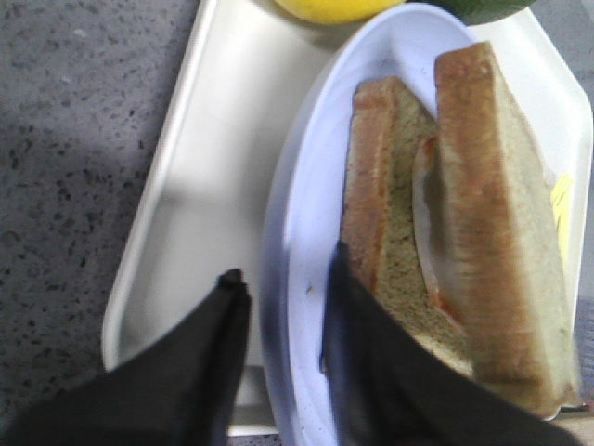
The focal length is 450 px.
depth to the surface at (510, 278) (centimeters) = 15.1
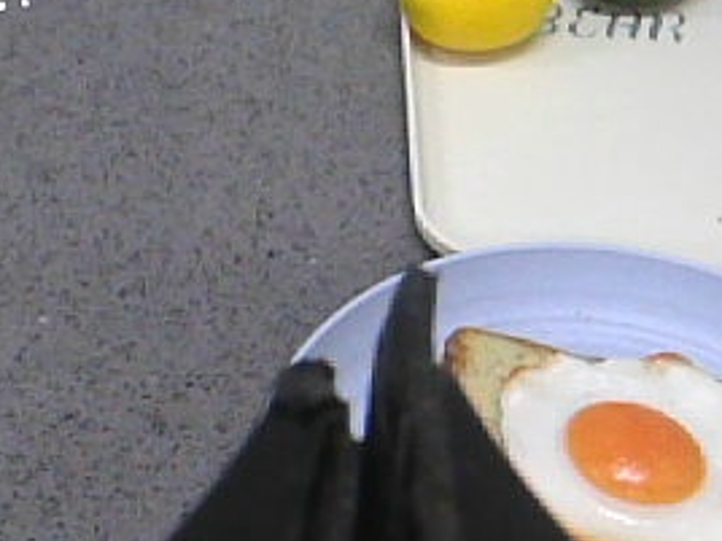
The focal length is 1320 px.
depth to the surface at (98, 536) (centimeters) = 39.7
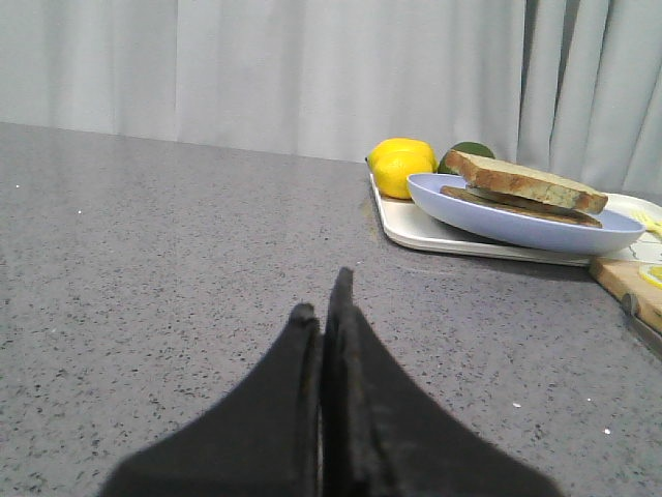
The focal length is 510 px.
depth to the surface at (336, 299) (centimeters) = 12.1
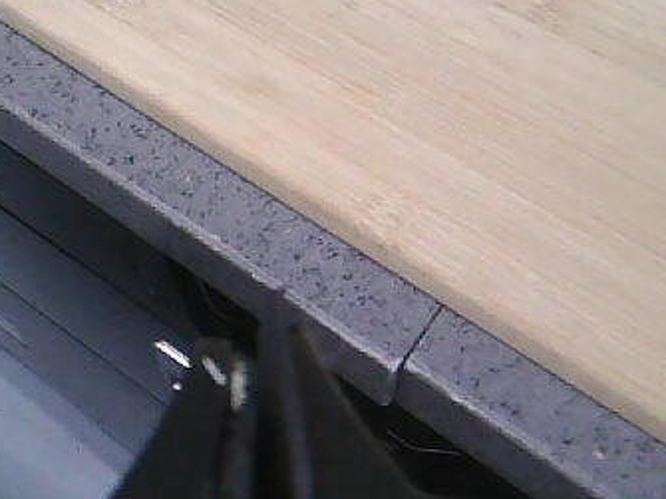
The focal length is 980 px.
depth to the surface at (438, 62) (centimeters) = 35.7
